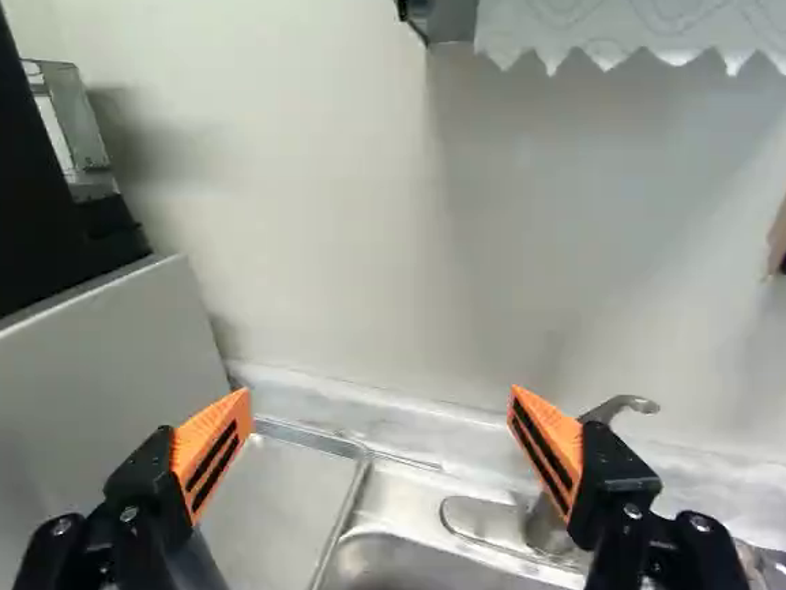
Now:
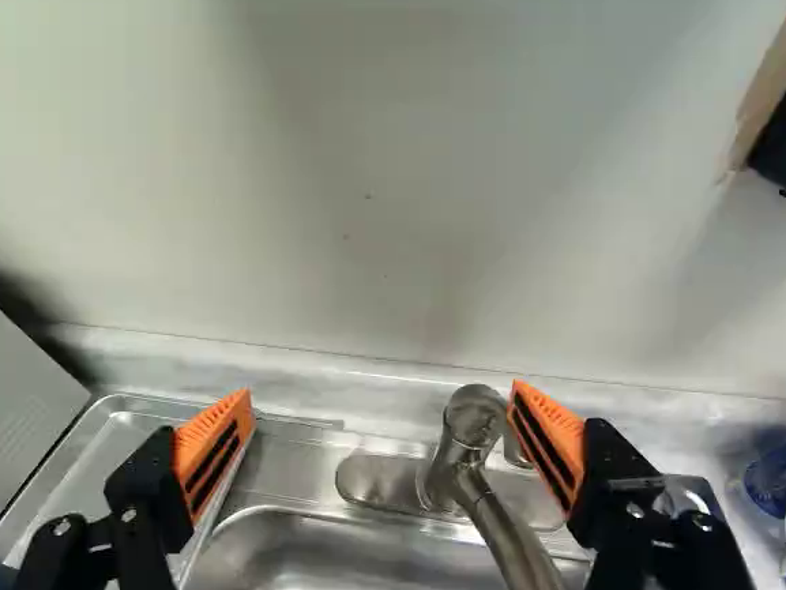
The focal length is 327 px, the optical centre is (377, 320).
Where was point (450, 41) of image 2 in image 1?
[573, 196]
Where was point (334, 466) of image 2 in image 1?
[438, 502]
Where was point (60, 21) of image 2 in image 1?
[337, 171]
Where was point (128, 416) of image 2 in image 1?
[260, 437]
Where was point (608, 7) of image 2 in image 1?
[673, 182]
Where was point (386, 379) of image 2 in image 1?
[489, 426]
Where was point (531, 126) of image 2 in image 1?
[624, 242]
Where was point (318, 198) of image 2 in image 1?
[465, 279]
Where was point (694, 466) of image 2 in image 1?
[784, 541]
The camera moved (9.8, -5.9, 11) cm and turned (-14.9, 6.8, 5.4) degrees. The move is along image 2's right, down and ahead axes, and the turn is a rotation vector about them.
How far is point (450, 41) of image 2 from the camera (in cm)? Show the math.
Same point in image 1: (573, 196)
Lens distortion: small
With the camera's turn undone = (573, 196) rotated by (14.9, -6.8, -5.4) degrees = (531, 79)
Disparity in x = 531 - 450 = 81 px
Pixels from centre = 531 - 377 = 154 px
Depth = (focal length * move right - pixels from centre * move ahead) / disparity = (327 * 9.8 - 154 * 11) / 81 = (3204.6 - 1694) / 81 = 1510.6 / 81 = 18.6 cm
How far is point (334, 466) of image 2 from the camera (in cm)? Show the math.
Same point in image 1: (438, 502)
Lens distortion: small
With the camera's turn undone = (438, 502) rotated by (14.9, -6.8, -5.4) degrees = (406, 397)
Disparity in x = 406 - 334 = 72 px
Pixels from centre = 406 - 377 = 29 px
Depth = (focal length * move right - pixels from centre * move ahead) / disparity = (327 * 9.8 - 29 * 11) / 72 = (3204.6 - 319) / 72 = 2885.6 / 72 = 40.1 cm
